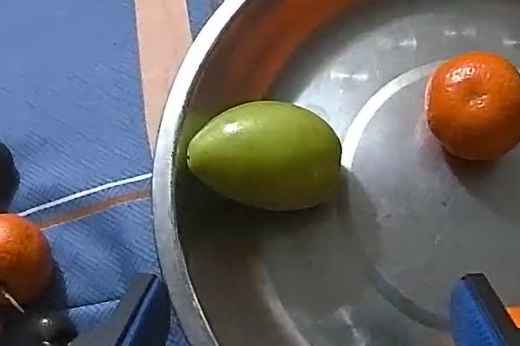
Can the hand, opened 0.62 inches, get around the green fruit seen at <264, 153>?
No
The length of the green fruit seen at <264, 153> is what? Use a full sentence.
Based on the photo, the length of the green fruit seen at <264, 153> is estimated at 2.0 inches.
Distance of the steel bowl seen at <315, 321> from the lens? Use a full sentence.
The steel bowl seen at <315, 321> is at a depth of 6.9 inches.
